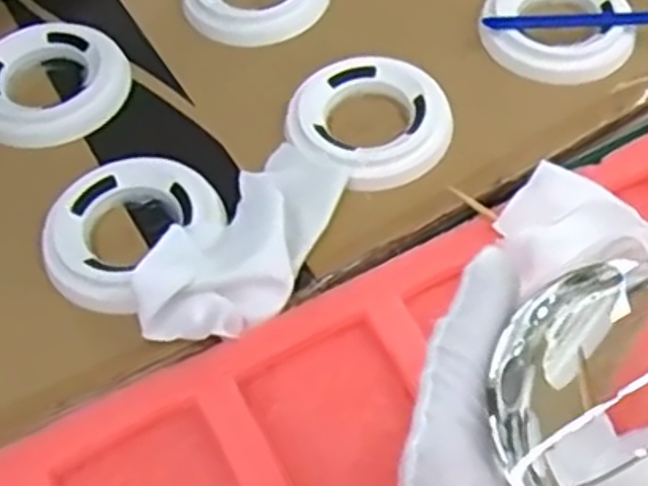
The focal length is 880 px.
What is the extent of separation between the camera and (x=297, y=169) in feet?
1.23

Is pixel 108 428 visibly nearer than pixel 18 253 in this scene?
Yes

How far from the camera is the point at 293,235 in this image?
355 millimetres

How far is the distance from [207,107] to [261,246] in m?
0.10

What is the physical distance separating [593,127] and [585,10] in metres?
0.07

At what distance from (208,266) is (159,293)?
0.02 meters

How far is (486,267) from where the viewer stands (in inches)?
9.86

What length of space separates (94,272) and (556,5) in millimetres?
248

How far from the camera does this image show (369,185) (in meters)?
0.37

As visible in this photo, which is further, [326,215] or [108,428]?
[326,215]

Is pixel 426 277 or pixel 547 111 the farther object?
pixel 547 111

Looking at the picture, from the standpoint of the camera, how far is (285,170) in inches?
14.75

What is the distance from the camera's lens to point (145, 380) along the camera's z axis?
32.6 centimetres

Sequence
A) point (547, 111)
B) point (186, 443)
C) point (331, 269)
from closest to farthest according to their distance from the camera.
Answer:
point (186, 443) → point (331, 269) → point (547, 111)

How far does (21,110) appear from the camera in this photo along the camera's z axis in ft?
1.34

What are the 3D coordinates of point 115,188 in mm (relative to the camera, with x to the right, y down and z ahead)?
(-87, -23, 374)

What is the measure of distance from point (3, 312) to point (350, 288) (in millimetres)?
136

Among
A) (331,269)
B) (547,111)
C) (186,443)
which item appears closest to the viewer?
(186,443)

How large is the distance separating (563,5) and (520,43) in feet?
0.12

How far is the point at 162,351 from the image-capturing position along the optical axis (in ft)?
1.09

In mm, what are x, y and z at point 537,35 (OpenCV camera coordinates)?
(100, -97, 405)

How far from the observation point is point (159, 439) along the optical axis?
313mm

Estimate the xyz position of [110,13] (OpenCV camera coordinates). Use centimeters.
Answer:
(-10.7, -11.5, 44.8)
